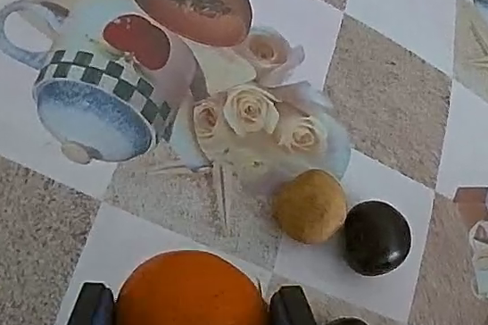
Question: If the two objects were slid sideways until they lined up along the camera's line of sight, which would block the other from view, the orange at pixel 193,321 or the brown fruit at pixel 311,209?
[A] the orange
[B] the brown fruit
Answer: [A]

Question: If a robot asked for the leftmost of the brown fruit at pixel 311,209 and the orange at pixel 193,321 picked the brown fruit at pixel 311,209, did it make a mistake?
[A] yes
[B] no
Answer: [A]

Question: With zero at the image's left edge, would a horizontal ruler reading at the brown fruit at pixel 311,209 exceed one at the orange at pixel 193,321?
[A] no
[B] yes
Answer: [B]

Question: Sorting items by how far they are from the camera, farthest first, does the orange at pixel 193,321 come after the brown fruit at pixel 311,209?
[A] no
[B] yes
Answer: [B]

